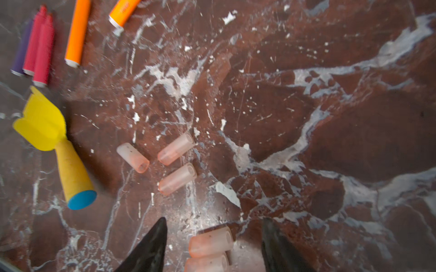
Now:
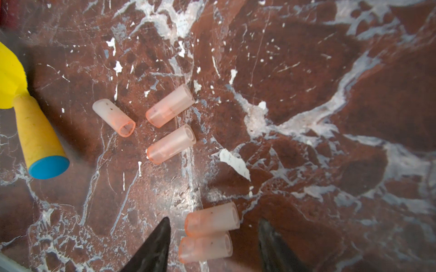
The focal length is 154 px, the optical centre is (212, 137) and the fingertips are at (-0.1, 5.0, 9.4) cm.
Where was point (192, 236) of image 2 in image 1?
[195, 256]
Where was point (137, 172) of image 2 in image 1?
[150, 201]
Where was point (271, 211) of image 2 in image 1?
[259, 234]
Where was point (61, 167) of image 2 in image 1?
[91, 199]
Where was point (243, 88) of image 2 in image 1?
[231, 134]
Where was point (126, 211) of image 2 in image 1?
[140, 236]
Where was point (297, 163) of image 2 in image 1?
[276, 193]
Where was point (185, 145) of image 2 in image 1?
[188, 179]
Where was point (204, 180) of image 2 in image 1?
[204, 208]
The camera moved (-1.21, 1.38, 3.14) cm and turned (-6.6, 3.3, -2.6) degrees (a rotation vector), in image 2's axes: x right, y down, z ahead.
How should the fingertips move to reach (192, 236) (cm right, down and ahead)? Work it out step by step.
Match in image 1: (195, 256)
Lens distortion: small
Without the rotation = (195, 256) rotated by (6.6, -3.3, 2.6) degrees = (183, 230)
Shift in x = 183 - 192 = -9 px, too small to triangulate
Depth ≈ 11.0 cm
Right of the camera ≈ -1.4 cm
Down from the camera ≈ 6.6 cm
Offset = (right, down, depth) - fingertips = (-1.4, 6.6, 11.0) - (-0.1, 5.0, 9.4) = (-1.3, 1.6, 1.6) cm
If I closed now, would that point be between the fingertips? no
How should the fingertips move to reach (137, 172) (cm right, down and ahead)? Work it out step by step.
Match in image 1: (150, 201)
Lens distortion: small
Without the rotation = (150, 201) rotated by (6.6, -3.3, 2.6) degrees = (140, 179)
Shift in y = 179 - 172 = 7 px, too small to triangulate
Depth ≈ 13.5 cm
Right of the camera ≈ -6.5 cm
Down from the camera ≈ 2.9 cm
Offset = (right, down, depth) - fingertips = (-6.5, 2.9, 13.5) - (-0.1, 5.0, 9.4) = (-6.4, -2.1, 4.1) cm
If I closed now, would that point be between the fingertips? no
